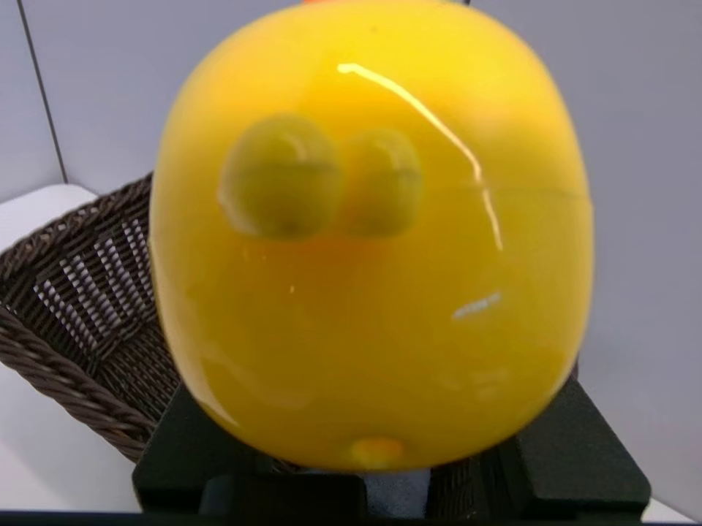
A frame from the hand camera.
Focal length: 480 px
1. distance camera the spot at 85,117
A rough figure will do.
18 in
2. distance camera the spot at 629,229
A rough figure will do.
10 in
3. distance camera the spot at 55,172
A rough figure will do.
19 in
4. distance camera the spot at 654,445
A rough figure will do.
12 in
5. distance camera the spot at 624,392
A rough figure will do.
12 in
6. distance camera the spot at 136,342
A rough figure will do.
13 in
7. i need the depth for the spot at 52,279
A rough figure will do.
11 in
8. Compute the norm of the vector from the spot at 654,445 to the spot at 629,229. A rough figure will do.
6 in
